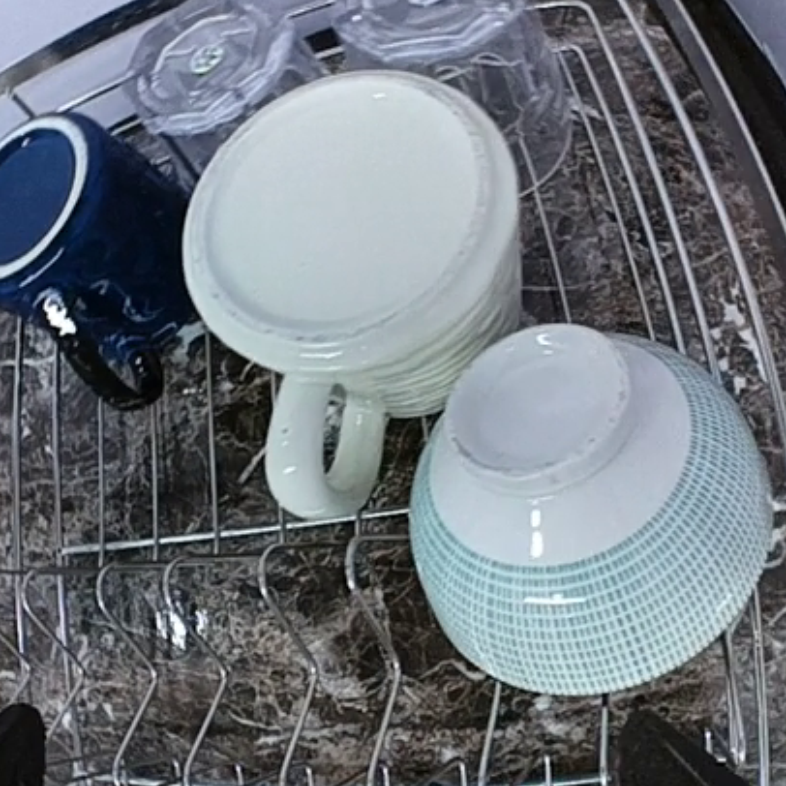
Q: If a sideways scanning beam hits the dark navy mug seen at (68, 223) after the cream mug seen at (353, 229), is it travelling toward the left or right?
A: Left.
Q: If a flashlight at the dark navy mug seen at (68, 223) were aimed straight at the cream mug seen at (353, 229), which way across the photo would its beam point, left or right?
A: Right.
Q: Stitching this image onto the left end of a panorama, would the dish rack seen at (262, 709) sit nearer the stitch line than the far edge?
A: No.
